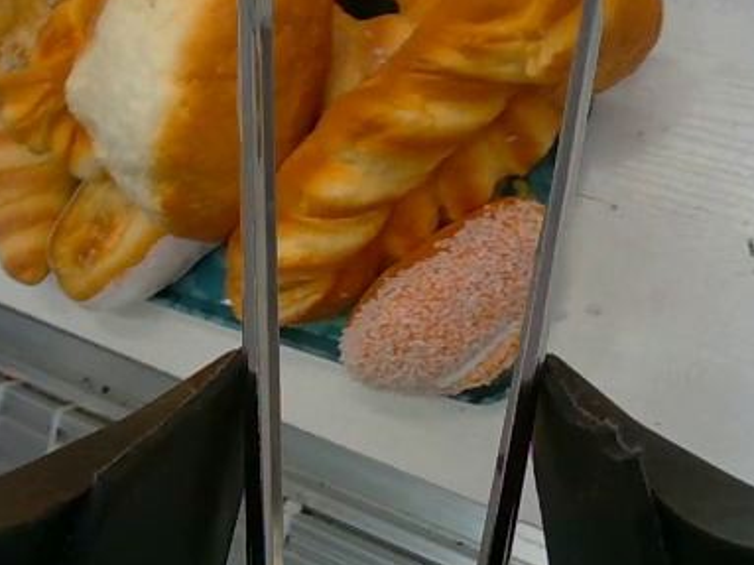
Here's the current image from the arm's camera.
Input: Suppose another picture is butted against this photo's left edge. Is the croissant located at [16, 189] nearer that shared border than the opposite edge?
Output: Yes.
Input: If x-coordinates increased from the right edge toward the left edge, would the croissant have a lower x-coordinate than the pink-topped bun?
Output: No.
